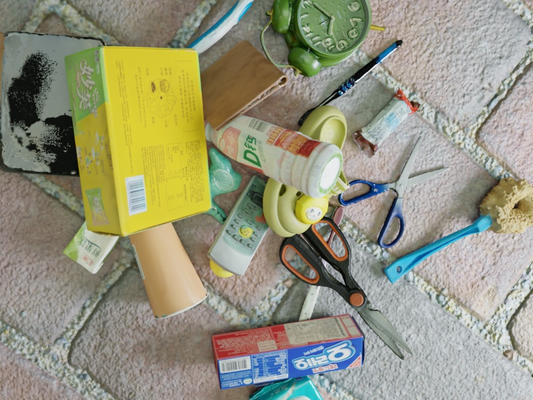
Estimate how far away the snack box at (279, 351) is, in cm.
75.8
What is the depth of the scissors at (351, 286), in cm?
75.4
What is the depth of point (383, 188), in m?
0.776
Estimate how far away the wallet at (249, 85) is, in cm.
70.9
